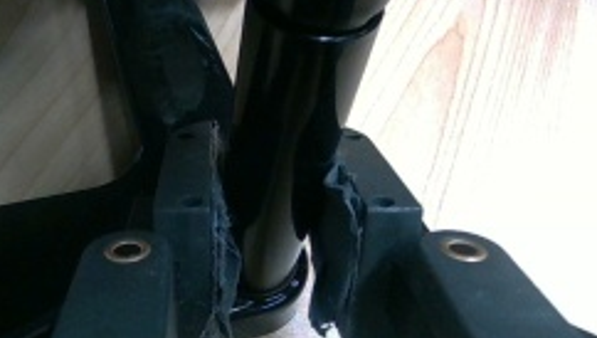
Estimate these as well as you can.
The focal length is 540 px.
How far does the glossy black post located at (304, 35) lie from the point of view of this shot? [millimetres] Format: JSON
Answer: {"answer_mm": 69}
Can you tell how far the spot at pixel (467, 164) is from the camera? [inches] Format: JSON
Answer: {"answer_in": 6.3}
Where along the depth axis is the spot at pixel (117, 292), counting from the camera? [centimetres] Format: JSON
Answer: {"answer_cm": 6.4}
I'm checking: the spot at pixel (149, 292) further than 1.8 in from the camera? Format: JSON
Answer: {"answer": true}
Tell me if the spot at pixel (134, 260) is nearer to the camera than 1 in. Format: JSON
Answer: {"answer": false}
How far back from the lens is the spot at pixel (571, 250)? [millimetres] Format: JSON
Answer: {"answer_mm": 147}
